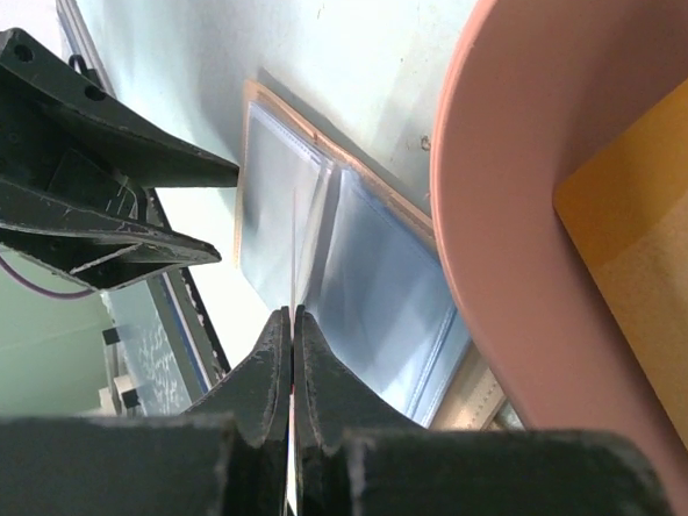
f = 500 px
Q: What distance is the surface at (480, 64) from the camera at? Report lengths in cm.
A: 7.3 cm.
Q: In terms of depth, which comes first from the camera: the surface at (74, 234) or the surface at (589, 293)?
A: The surface at (589, 293).
Q: Depth ordering question: the surface at (514, 305) in front of the surface at (200, 237) relative to the camera? (Y/N)
A: Y.
Q: Depth of the surface at (442, 219) from the viewer? Report lengths in cm.
A: 8.1 cm.
Q: How far into the scene is the surface at (530, 252), counting from the camera? Report lengths in cm.
A: 8.9 cm.
